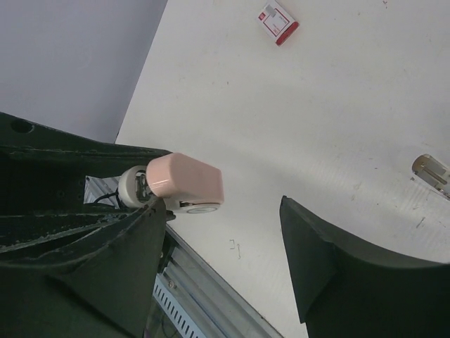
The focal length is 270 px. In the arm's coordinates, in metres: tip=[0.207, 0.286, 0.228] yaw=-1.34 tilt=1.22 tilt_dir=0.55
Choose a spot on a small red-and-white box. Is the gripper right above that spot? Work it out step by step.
Small red-and-white box: pixel (275, 20)
Going straight down, the gripper lands at: (344, 218)
Error right in the image ≈ -0.066 m
Error up in the image ≈ 0.287 m
Image right, in the arm's axes = (cos(yaw), sin(yaw)) = (cos(-1.34), sin(-1.34)) = (0.229, -0.973)
Image up, in the arm's axes = (-sin(yaw), cos(yaw)) = (0.973, 0.229)
Move = error right * image right + error up * image up = -0.066 * (0.229, -0.973) + 0.287 * (0.973, 0.229) = (0.264, 0.130) m
Goal = tip + move = (0.207, 0.286) + (0.264, 0.130) = (0.471, 0.416) m
Distance to move = sqrt(0.264^2 + 0.130^2) = 0.294 m
Lined up (within 0.02 m)? 0.294 >= 0.02, so no
